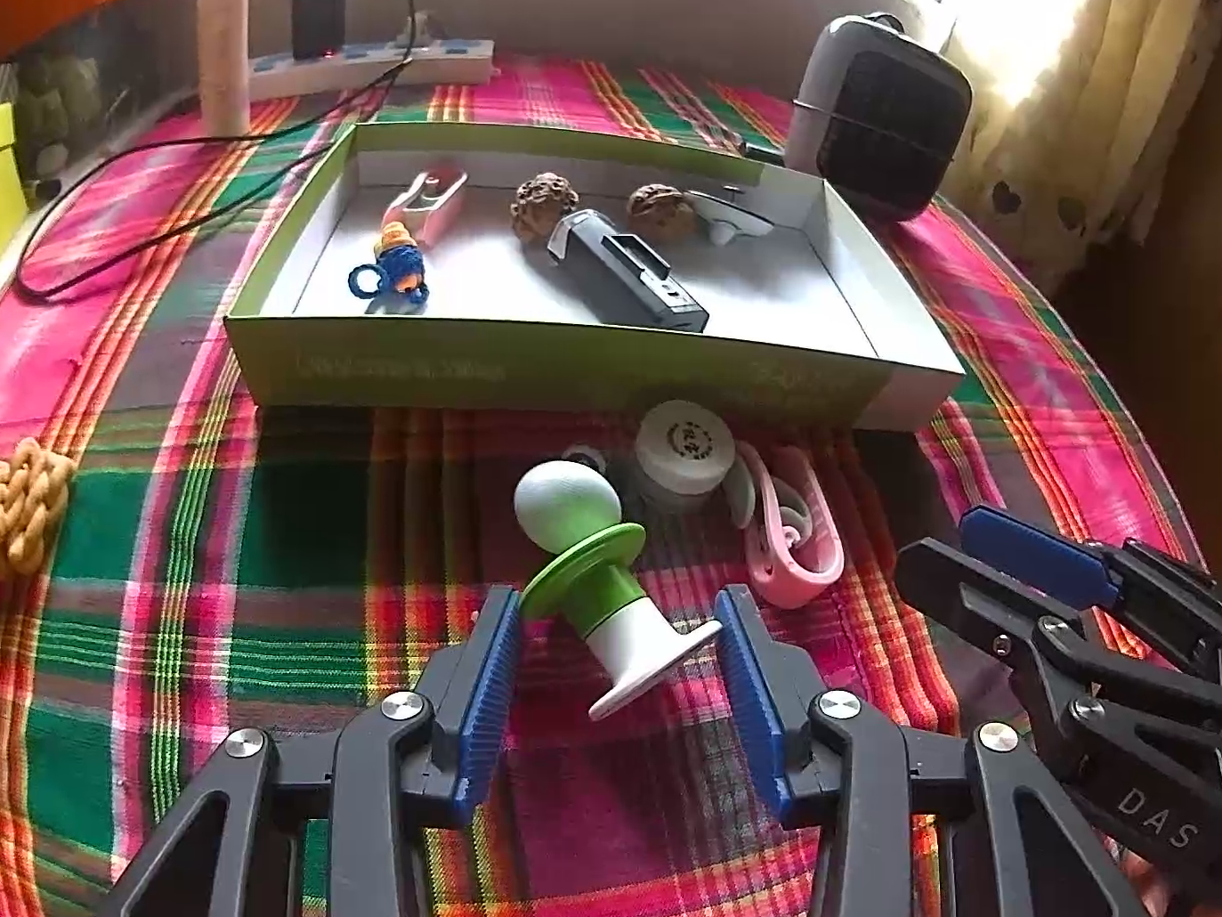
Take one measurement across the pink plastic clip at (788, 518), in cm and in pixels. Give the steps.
Real size ≈ 2.5 cm
Endpoints: (743, 530), (828, 508)
Apparent size = √((828 - 743)² + (530 - 508)²) = 88 px
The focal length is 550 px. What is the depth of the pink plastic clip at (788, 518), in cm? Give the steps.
Distance = focal length × real size / apparent size = 550 × 2.5 / 88 = 15.6 cm
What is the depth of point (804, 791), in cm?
6.3
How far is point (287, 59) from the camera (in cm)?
30.2
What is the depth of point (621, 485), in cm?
15.5
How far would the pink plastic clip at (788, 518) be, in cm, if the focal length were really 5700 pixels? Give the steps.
Distance = focal length × real size / apparent size = 5700 × 2.5 / 88 = 161.9 cm
